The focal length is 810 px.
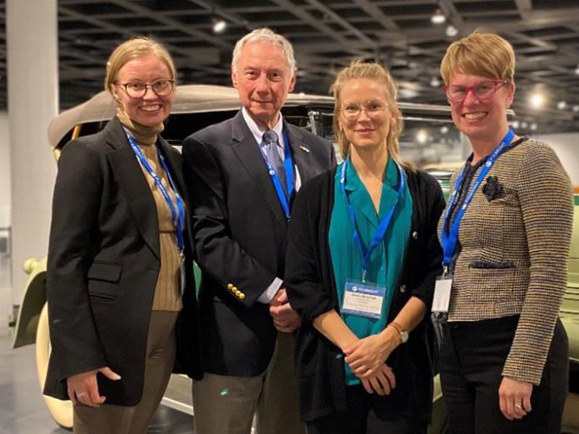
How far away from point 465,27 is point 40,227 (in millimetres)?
5851

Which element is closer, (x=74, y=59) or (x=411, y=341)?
(x=411, y=341)

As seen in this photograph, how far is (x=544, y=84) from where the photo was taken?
53.7ft

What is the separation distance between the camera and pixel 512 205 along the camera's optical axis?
1769mm

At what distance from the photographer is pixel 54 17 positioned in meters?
7.53

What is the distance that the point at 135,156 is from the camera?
2.06 meters

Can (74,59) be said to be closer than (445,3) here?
No

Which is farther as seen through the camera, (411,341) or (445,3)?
(445,3)

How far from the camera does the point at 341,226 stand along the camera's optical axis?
196cm

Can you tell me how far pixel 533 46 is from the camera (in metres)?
12.2

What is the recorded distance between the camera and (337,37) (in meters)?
11.4

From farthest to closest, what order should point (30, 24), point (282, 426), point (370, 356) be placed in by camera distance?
1. point (30, 24)
2. point (282, 426)
3. point (370, 356)

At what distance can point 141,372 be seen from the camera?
2045 millimetres

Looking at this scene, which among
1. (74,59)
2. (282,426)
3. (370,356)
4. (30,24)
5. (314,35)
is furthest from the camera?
(74,59)

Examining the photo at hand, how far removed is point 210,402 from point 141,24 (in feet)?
30.7

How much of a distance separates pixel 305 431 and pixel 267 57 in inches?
41.1

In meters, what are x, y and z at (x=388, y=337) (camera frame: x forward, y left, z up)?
(1.91, -0.24, -0.29)

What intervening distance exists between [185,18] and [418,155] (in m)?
7.22

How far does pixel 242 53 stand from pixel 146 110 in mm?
294

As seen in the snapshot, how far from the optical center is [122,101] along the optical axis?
6.86 ft

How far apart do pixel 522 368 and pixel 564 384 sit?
0.59 feet

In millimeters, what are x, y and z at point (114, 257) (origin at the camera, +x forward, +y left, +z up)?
(2003, 418, -98)

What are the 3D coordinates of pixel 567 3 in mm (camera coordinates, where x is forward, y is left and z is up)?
(9251, -3275, 2531)
